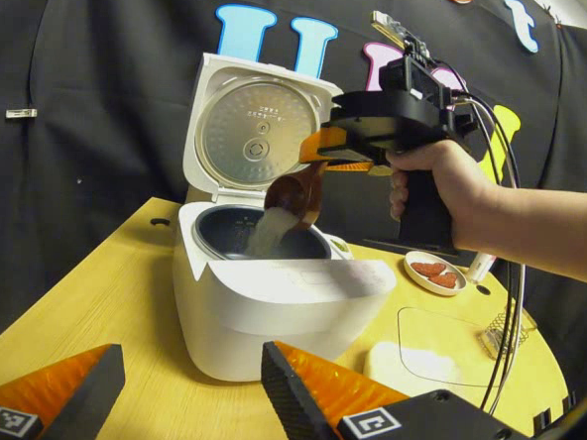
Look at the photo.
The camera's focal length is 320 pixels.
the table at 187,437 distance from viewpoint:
249 mm
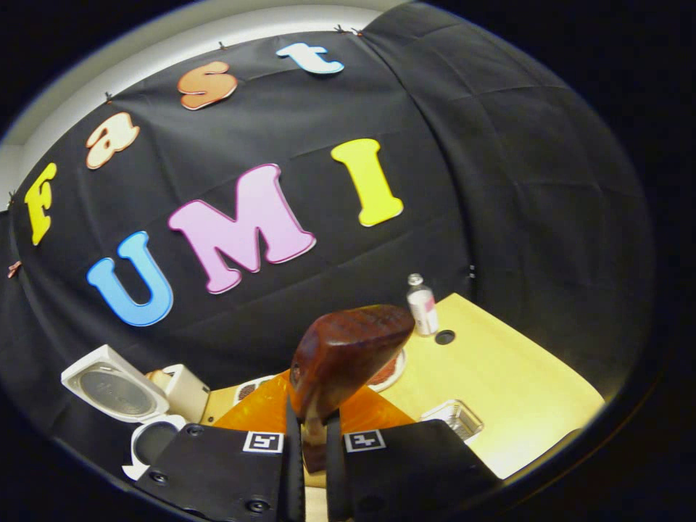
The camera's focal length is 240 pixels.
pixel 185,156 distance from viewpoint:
476 mm
